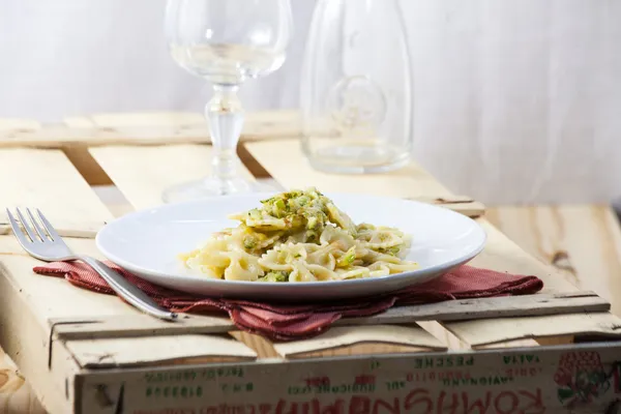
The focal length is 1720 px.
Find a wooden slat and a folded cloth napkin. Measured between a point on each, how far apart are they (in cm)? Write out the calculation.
Wooden slat: at (387, 317), depth ~ 108.2 cm
Folded cloth napkin: at (306, 316), depth ~ 106.3 cm
Offset across the image ~ 5.1 cm
Depth offset = 108.2 - 106.3 = 1.9 cm
Straight-line distance = sqrt(offset across the image**2 + depth offset**2) = sqrt(5.1**2 + 1.9**2) = 5.4 cm
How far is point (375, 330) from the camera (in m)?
1.07
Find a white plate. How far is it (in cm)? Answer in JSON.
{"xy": [202, 218], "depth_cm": 127.5}
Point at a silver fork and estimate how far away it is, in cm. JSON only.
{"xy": [64, 254], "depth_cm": 119.3}
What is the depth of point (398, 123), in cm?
160.4
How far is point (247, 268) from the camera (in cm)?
110.9
